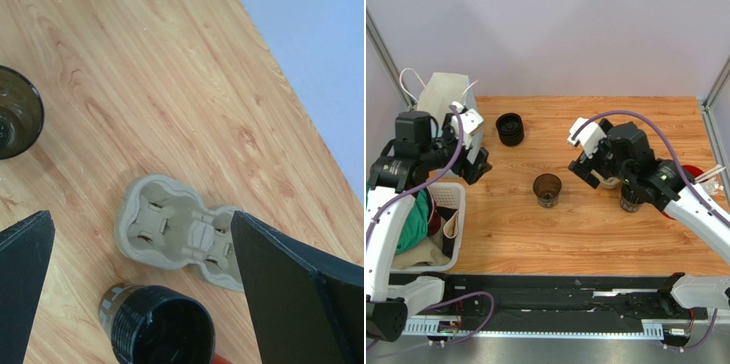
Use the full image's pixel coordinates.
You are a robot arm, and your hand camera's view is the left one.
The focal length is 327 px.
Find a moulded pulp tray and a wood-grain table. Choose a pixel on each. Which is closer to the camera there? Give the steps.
Moulded pulp tray: at (177, 232), depth ≈ 41.5 cm
Wood-grain table: at (144, 91), depth ≈ 46.5 cm
Depths: 41.5 < 46.5
Closer to the camera: moulded pulp tray
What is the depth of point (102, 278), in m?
0.413
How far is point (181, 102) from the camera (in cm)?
48.9
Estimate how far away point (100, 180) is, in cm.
42.5
